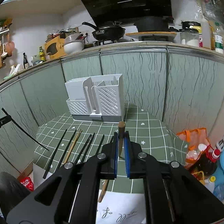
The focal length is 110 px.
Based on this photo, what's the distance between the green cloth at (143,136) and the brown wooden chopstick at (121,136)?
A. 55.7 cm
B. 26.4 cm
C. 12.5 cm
B.
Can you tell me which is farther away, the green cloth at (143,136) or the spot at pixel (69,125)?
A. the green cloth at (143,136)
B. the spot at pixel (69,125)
B.
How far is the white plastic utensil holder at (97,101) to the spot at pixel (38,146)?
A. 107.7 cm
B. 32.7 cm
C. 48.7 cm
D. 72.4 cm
B.
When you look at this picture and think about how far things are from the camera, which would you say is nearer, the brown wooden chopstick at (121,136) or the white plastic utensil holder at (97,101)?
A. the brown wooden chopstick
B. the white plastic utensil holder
A.
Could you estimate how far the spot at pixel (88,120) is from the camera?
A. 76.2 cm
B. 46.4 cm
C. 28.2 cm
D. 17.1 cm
B.
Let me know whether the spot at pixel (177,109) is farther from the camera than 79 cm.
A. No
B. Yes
A.
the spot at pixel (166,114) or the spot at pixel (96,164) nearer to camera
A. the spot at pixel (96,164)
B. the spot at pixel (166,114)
A.
